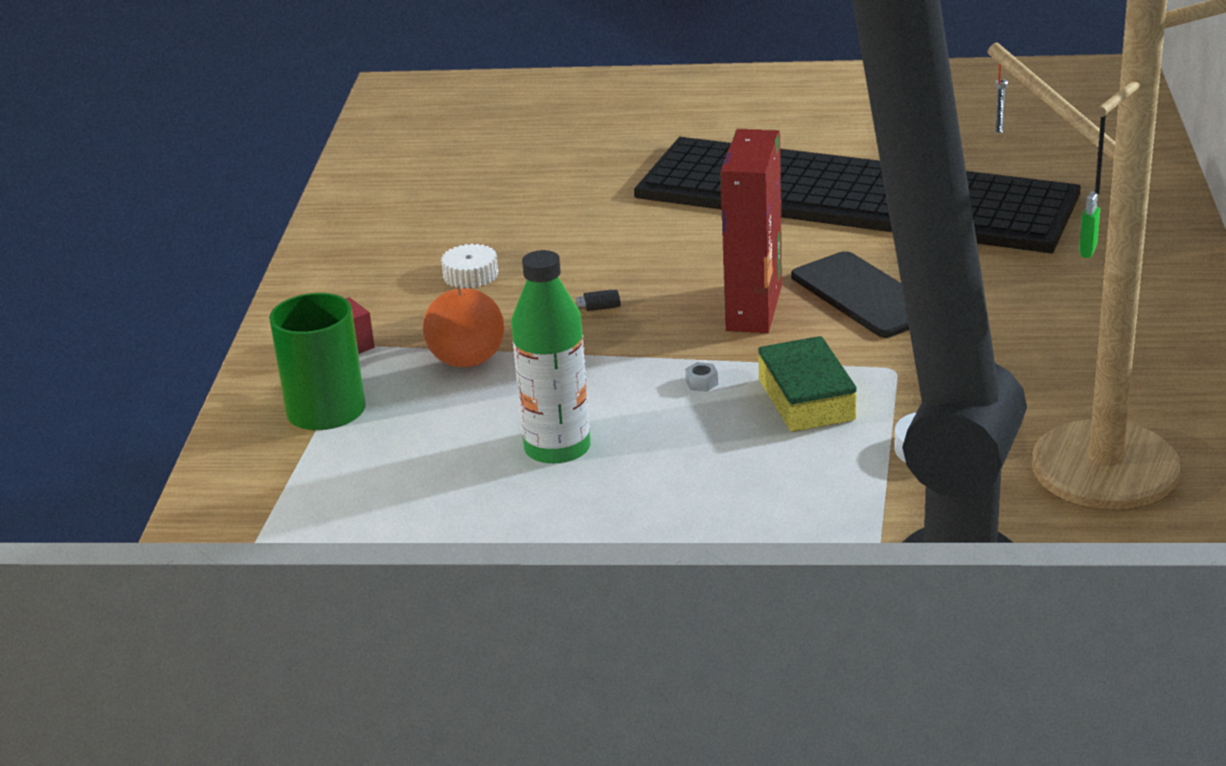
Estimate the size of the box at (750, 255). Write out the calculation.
Real span ≈ 18.3 cm
Endpoints: (749, 129), (752, 331)
Span in pixels = √((752 - 749)² + (331 - 129)²) = 202 px
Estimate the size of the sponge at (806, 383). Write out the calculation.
Real span ≈ 7.3 cm
Endpoints: (766, 391), (849, 375)
Span in pixels = √((849 - 766)² + (391 - 375)²) = 85 px
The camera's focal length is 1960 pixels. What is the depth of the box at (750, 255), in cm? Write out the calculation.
Distance from the camera = focal length · real span / span in pixels = 1960 · 18.3 / 202 = 177.6 cm
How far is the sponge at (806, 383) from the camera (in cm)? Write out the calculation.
Distance from the camera = focal length · real span / span in pixels = 1960 · 7.3 / 85 = 168.3 cm
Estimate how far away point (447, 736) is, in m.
1.160
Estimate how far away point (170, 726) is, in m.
1.173
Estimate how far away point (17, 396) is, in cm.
318.4
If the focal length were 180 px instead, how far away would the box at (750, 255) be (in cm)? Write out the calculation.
Distance from the camera = focal length · real span / span in pixels = 180 · 18.3 / 202 = 16.3 cm
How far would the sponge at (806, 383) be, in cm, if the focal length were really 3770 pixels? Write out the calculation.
Distance from the camera = focal length · real span / span in pixels = 3770 · 7.3 / 85 = 323.8 cm
